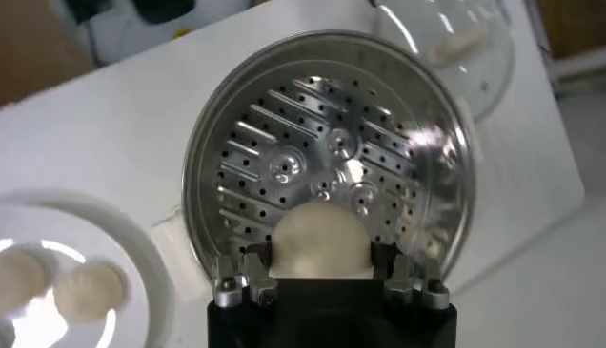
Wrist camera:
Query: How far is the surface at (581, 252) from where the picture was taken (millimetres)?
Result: The surface at (581, 252) sits about 543 millimetres away.
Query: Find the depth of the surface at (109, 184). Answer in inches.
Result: Estimated at 17.6 inches.
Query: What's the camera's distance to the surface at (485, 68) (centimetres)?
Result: Roughly 57.1 centimetres from the viewpoint.
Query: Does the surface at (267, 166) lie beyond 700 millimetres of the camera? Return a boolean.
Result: false
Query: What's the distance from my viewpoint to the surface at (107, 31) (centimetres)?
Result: The camera is 85.4 centimetres from the surface at (107, 31).
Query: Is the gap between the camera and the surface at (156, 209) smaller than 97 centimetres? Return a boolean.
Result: true
